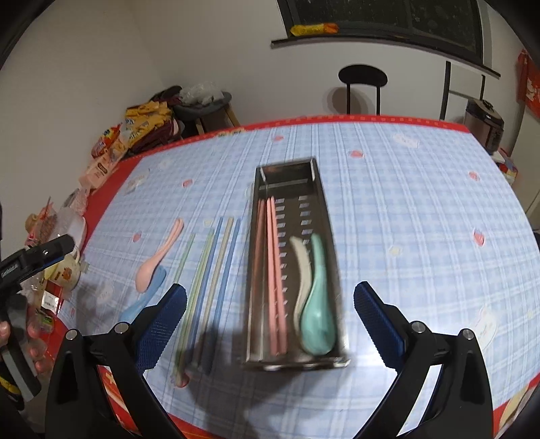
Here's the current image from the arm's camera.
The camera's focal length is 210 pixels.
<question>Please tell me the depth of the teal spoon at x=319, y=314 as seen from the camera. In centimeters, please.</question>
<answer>~19.5 cm</answer>
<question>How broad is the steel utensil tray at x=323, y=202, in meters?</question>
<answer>~0.094 m</answer>
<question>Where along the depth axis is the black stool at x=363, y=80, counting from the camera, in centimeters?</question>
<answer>~74.6 cm</answer>
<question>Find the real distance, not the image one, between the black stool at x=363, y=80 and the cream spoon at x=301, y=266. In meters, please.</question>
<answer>~0.994 m</answer>
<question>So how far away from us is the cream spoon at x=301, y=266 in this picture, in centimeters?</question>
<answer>~22.9 cm</answer>
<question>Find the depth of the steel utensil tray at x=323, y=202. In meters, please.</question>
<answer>~0.251 m</answer>
